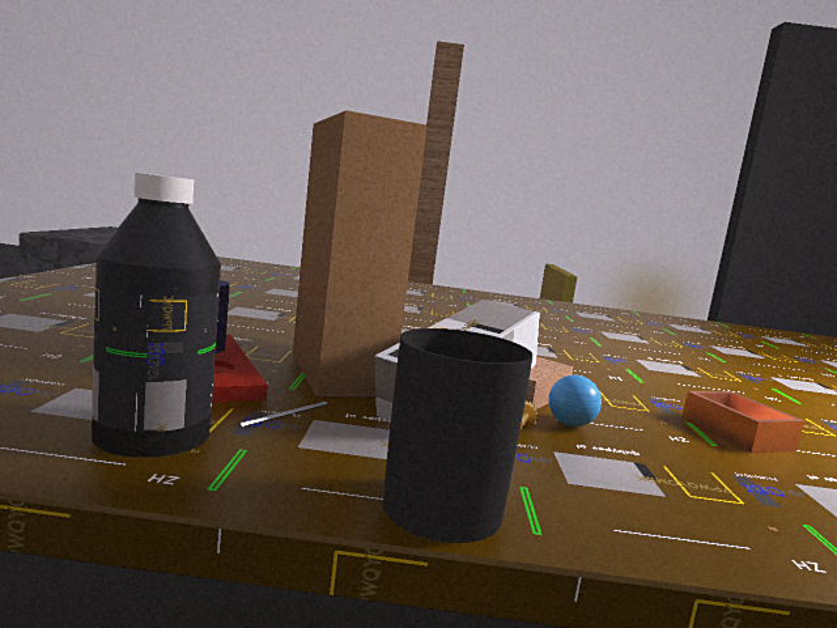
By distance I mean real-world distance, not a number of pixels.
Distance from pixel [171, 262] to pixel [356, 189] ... 16 centimeters
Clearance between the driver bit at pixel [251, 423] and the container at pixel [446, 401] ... 11 centimeters
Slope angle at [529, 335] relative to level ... 90°
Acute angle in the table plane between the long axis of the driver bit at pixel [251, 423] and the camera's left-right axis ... 52°
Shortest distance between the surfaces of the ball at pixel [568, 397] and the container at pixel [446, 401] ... 14 centimeters
